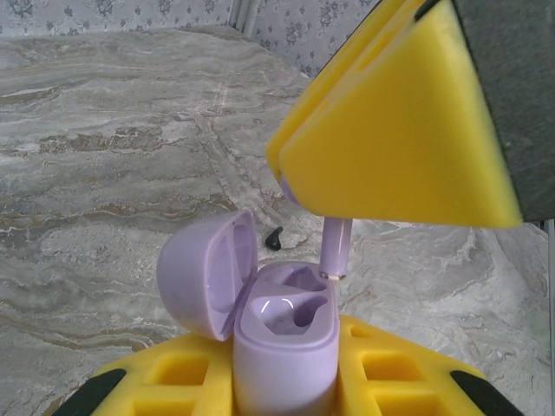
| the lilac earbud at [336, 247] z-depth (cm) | 7.9 |
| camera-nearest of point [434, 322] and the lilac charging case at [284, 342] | lilac charging case at [284, 342] |
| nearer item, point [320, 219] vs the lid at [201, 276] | lid at [201, 276] |
